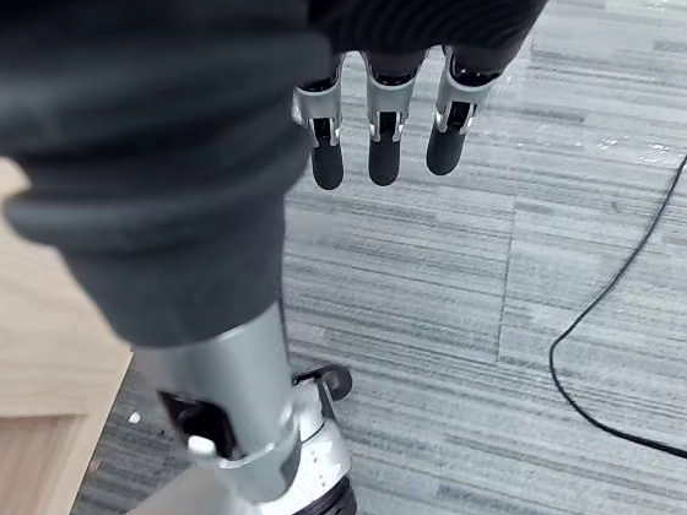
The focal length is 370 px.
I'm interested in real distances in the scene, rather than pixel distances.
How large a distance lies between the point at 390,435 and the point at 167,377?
22.56 inches

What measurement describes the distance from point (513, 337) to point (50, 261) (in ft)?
2.17

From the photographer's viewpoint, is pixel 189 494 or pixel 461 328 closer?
pixel 189 494

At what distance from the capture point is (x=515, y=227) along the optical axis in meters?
0.68

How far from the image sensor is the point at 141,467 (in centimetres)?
57.3

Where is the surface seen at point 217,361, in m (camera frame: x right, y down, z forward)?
(-0.021, 0.017, 0.061)

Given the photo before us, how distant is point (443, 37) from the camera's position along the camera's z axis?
0.08m

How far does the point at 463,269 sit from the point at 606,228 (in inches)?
10.42

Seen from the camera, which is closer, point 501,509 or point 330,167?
point 330,167

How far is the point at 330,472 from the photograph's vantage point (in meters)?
0.28

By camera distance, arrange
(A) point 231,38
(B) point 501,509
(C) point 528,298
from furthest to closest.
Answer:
1. (C) point 528,298
2. (B) point 501,509
3. (A) point 231,38

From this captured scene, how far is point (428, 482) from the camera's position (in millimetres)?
539

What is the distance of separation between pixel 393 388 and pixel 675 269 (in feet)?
1.69

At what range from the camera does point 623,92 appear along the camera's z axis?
2.500ft

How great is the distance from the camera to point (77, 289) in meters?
0.50

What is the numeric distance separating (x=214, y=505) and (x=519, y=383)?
0.51 m

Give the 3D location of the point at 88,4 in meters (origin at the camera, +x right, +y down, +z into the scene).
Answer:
(-0.023, -0.023, 0.034)

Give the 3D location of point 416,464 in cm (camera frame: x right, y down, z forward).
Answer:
(10.8, 30.8, 54.9)

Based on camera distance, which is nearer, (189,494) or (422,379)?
(189,494)

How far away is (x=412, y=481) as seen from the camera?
0.54 metres

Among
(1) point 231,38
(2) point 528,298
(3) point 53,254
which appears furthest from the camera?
(2) point 528,298

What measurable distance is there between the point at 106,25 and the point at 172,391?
5.4cm

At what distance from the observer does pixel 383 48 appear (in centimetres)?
8.1
